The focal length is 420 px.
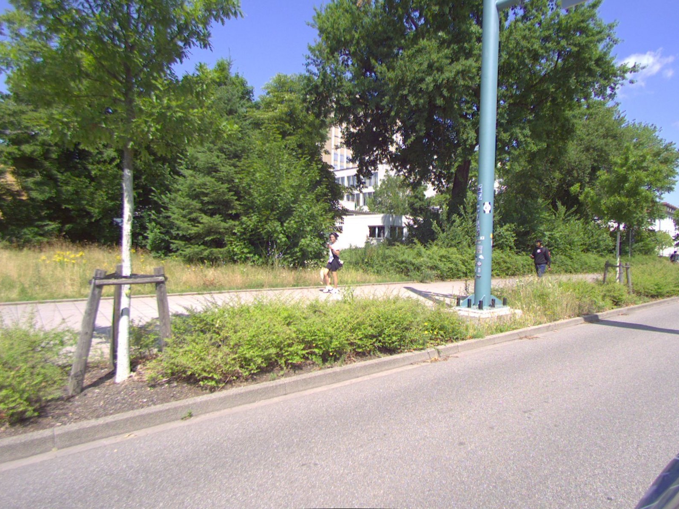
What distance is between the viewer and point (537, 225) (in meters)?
20.7

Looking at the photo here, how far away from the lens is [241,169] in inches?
647

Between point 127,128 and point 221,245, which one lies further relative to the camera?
point 221,245

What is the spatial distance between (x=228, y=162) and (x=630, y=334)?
1351 cm

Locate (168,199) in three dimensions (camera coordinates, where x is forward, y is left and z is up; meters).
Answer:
(18.63, 7.51, 2.30)

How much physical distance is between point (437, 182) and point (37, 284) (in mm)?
22017

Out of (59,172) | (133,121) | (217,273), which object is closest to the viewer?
(133,121)

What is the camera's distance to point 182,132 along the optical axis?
4.21 m

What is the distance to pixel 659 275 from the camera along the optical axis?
13.7 metres

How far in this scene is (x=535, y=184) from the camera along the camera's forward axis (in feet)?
119

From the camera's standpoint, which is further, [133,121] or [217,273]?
[217,273]

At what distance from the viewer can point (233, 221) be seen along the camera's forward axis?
15727 millimetres

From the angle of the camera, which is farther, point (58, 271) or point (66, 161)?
point (66, 161)

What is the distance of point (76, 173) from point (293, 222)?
1057 cm

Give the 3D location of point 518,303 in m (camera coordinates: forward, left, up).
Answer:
(8.94, -3.83, -1.00)

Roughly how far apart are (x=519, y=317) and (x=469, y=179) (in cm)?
5111

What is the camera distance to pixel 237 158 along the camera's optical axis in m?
15.9

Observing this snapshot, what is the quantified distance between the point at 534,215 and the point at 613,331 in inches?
558

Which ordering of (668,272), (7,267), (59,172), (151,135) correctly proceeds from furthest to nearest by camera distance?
(59,172) > (668,272) > (7,267) > (151,135)

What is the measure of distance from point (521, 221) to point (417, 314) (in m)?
16.7

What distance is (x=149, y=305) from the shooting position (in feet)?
28.4

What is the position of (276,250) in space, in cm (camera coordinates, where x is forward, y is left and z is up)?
(1584, 236, 15)

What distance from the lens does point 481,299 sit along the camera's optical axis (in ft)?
27.3
